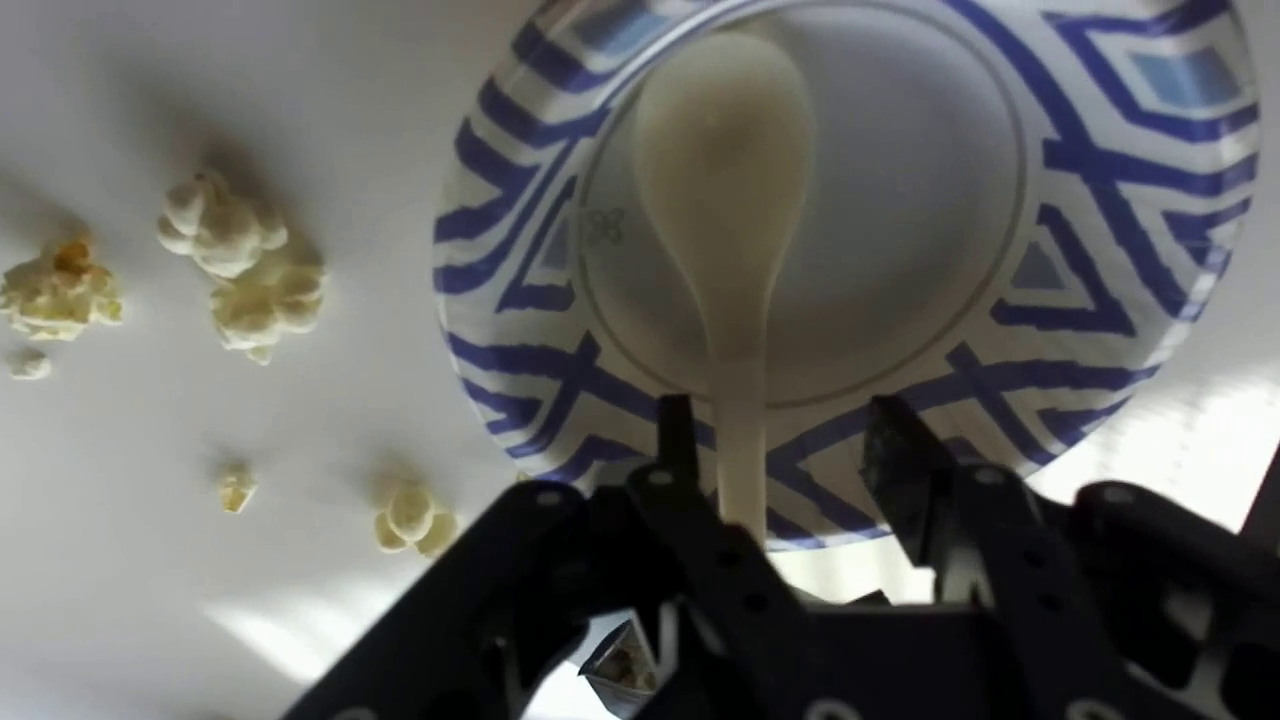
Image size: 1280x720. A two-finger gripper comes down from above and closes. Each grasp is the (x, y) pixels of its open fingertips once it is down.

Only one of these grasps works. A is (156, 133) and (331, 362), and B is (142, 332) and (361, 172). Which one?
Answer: A

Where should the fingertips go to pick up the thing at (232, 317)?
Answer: [[126, 229], [362, 305]]

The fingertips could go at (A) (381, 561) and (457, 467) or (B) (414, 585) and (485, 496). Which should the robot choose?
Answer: A

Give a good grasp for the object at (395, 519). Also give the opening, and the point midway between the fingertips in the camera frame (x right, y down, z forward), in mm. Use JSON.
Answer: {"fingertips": [[398, 559], [425, 463]], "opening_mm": 46, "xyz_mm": [-68, 44, 214]}

